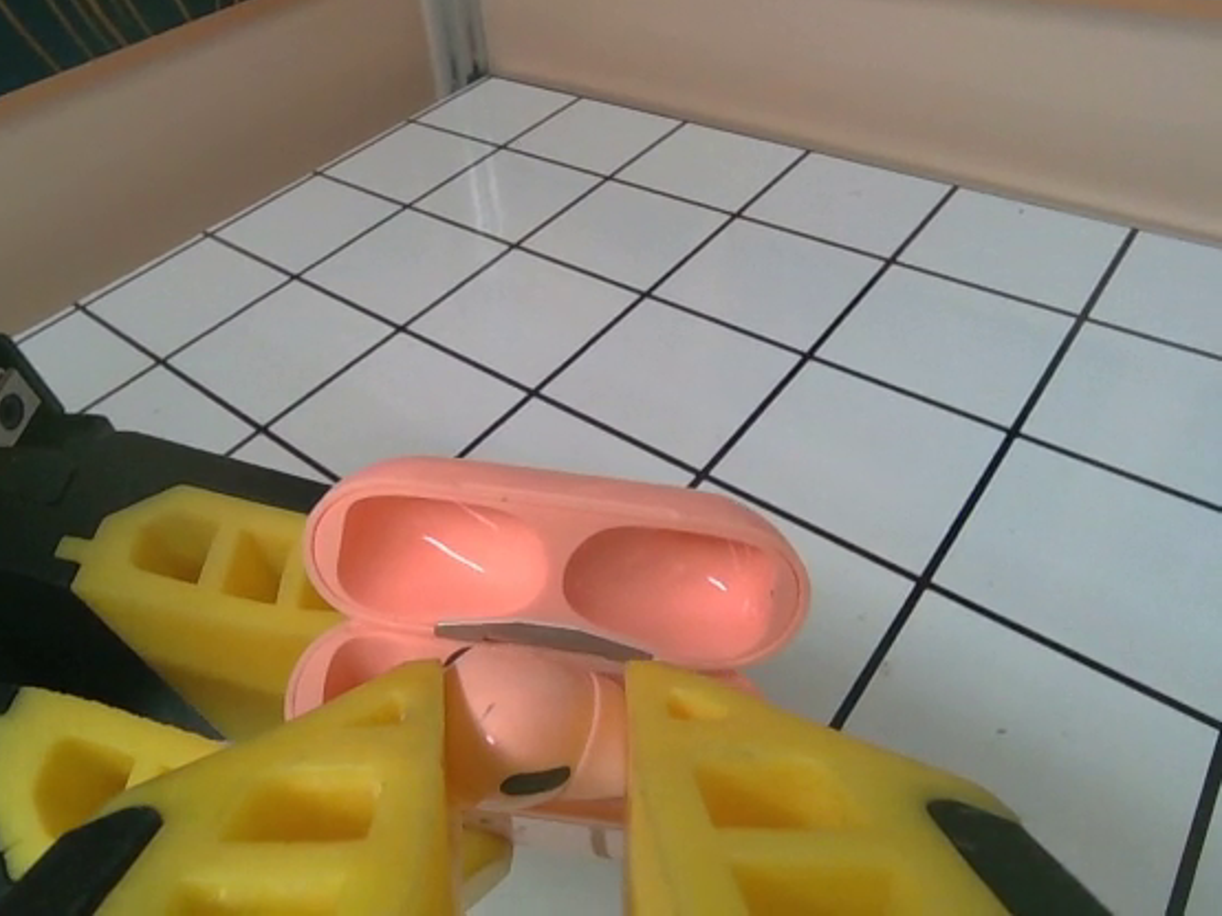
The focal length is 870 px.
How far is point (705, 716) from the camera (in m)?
0.078
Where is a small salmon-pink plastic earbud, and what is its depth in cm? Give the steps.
Pixel: (533, 723)
Endpoints: (535, 650), (535, 804)
Size in the image = 804 - 650 = 154 px
Real size ≈ 1.4 cm
Distance = focal length * real size / size in the image = 870 * 1.4 / 154 = 7.9 cm
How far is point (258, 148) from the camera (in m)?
0.703
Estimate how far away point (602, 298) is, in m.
0.500
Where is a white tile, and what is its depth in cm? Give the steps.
Pixel: (877, 465)
Endpoints: (767, 412), (962, 505)
Size in the image = sqrt((962 - 767)^2 + (505 - 412)^2) = 216 px
Real size ≈ 9.3 cm
Distance = focal length * real size / size in the image = 870 * 9.3 / 216 = 37.5 cm
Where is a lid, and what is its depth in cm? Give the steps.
Pixel: (437, 547)
Endpoints: (306, 530), (809, 593)
Size in the image = sqrt((809 - 306)^2 + (593 - 530)^2) = 507 px
Real size ≈ 5.9 cm
Distance = focal length * real size / size in the image = 870 * 5.9 / 507 = 10.1 cm
